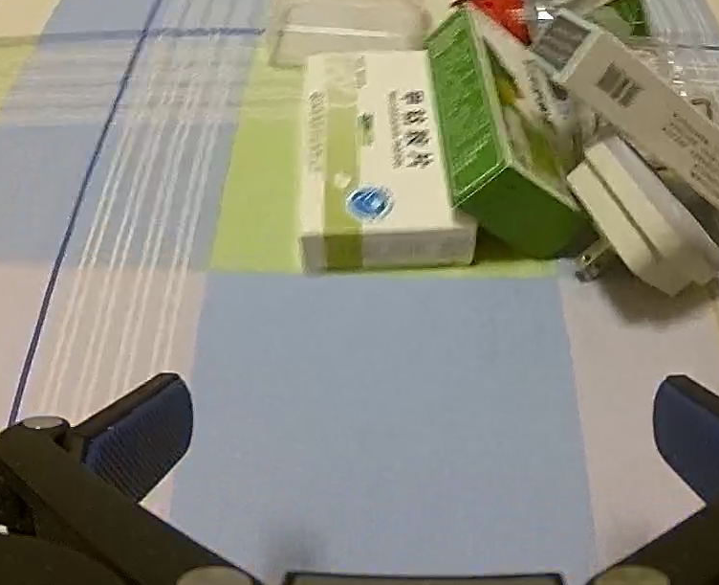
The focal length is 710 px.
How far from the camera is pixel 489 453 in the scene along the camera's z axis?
0.253 m

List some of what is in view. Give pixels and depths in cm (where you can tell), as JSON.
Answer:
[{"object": "white medicine box", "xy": [376, 160], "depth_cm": 30.2}, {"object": "clear plastic case", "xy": [341, 7]}, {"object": "green box", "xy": [499, 134], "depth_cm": 26.5}]

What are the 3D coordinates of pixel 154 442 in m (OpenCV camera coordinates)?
(-0.037, 0.028, 0.125)

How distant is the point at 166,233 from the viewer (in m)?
0.315

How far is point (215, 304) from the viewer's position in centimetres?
29.2

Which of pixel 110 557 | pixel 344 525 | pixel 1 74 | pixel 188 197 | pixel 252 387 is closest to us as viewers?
pixel 110 557

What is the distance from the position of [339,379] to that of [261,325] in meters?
0.040

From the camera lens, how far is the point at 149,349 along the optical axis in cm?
28.1

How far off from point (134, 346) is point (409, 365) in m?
0.111

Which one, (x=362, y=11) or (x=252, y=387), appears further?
(x=362, y=11)

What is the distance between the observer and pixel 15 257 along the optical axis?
0.308 meters

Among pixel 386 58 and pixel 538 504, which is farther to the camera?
pixel 386 58

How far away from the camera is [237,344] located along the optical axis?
28.2 cm

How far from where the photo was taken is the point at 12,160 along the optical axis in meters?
0.344

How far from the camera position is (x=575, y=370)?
10.62 inches

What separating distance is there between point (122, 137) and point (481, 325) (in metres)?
0.206

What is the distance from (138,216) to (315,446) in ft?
0.459

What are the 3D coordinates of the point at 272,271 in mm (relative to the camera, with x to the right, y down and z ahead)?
(-37, -9, 301)
